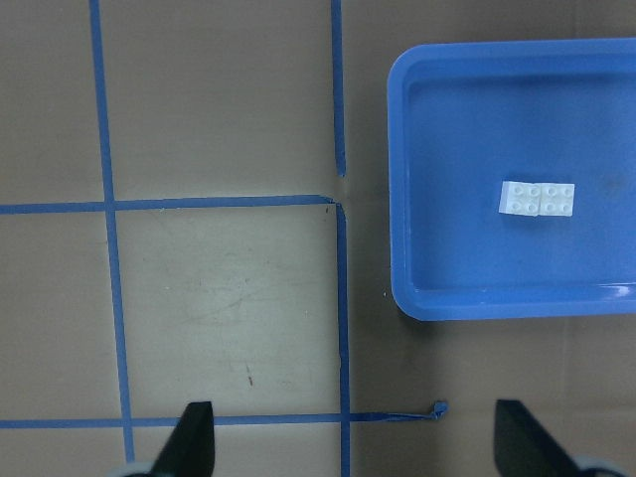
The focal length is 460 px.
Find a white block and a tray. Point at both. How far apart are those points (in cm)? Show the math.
White block: pixel (520, 196), depth ≈ 46.1 cm
Tray: pixel (484, 114), depth ≈ 46.8 cm
Difference across the image ≈ 9.0 cm
Depth difference = 46.8 - 46.1 = 0.7 cm
Total distance = √(difference across the image² + depth difference²) = √(9.0² + 0.7²) = 9.0 cm
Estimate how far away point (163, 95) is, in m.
0.47
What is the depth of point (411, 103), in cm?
46.6
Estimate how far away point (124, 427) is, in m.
0.51
